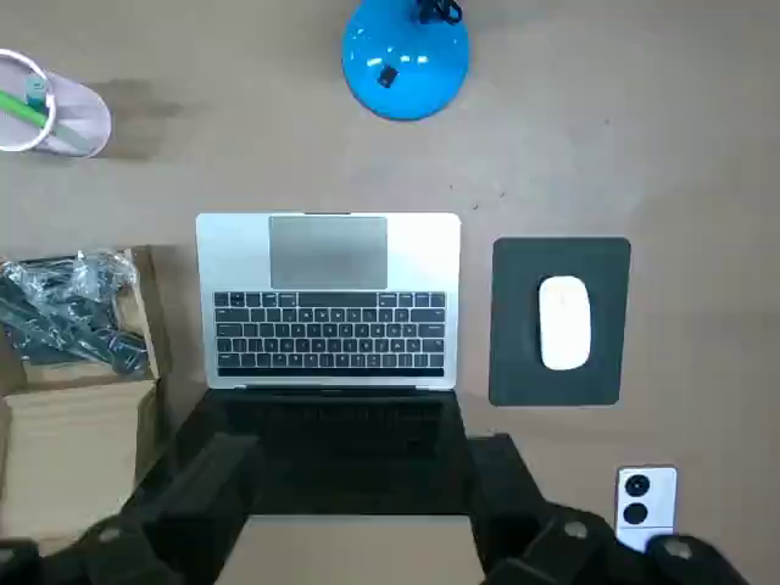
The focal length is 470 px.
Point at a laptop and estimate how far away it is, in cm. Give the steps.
Location: (326, 301)
Edge pixels: (201, 302), (457, 302)
Span in the image = 457 - 201 = 256 px
Physical span ≈ 30.5 cm
Depth = focal length * physical span / span in the image = 470 * 30.5 / 256 = 56.0 cm
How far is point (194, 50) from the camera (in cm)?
51.8
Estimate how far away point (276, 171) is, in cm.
54.0
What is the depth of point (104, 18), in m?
0.513
